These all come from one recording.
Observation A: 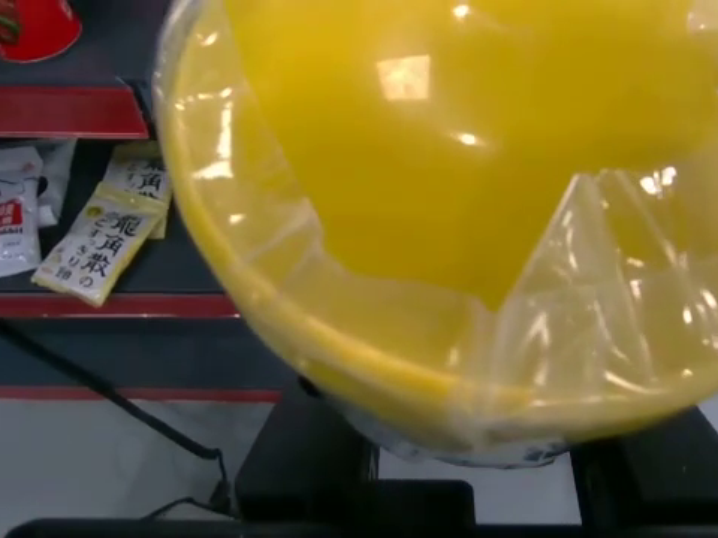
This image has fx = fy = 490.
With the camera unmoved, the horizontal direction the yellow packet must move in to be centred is right.
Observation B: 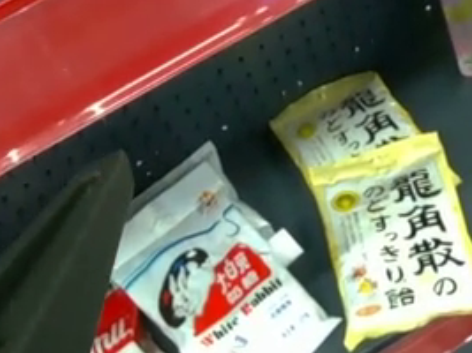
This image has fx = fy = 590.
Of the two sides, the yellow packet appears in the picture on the right.
